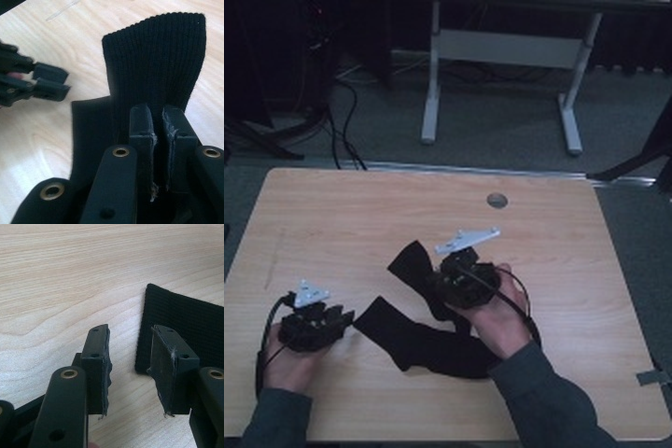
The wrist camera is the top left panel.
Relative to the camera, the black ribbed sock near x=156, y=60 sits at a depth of 10.4 centimetres.
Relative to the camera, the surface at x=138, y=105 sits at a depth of 10.5 centimetres.
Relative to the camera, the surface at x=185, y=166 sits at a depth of 7.7 centimetres.
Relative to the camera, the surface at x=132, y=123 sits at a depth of 8.6 centimetres.
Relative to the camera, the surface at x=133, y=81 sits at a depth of 10.8 centimetres.
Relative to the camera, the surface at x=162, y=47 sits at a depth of 10.4 centimetres.
